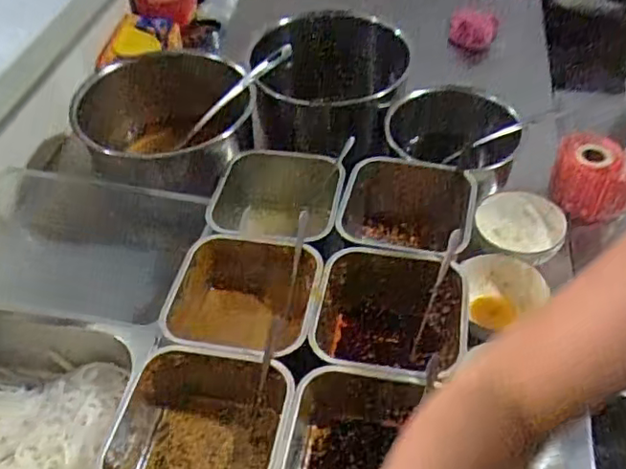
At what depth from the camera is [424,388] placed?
0.597 meters

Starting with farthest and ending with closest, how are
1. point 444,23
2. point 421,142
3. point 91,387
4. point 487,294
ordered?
point 444,23
point 421,142
point 487,294
point 91,387

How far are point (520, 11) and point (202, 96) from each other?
0.695 meters

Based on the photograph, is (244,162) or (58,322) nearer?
(58,322)

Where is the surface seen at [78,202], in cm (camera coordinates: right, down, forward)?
(-32.9, -4.5, 86.8)

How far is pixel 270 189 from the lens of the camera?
2.957 ft

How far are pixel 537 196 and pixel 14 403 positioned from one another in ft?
2.355

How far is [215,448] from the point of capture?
64.0 centimetres

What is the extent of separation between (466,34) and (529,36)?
20.6cm

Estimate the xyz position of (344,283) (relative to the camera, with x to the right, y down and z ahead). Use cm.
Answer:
(3.8, 5.9, 74.8)

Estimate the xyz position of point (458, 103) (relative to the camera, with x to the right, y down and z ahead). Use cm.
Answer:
(23.2, -20.9, 99.0)

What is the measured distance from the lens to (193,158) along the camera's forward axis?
858mm

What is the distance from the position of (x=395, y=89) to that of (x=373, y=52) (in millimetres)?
219

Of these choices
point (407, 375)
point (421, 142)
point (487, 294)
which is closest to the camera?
point (407, 375)

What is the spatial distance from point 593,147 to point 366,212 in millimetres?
341

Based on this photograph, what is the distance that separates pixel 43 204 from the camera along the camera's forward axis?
875 mm

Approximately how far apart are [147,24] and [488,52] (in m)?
0.673

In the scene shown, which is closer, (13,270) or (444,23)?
(13,270)

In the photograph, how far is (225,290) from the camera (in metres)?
0.784

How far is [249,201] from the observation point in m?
0.898

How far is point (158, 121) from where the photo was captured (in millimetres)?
1032

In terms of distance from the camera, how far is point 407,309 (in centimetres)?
74.7

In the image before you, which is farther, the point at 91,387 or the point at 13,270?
the point at 13,270
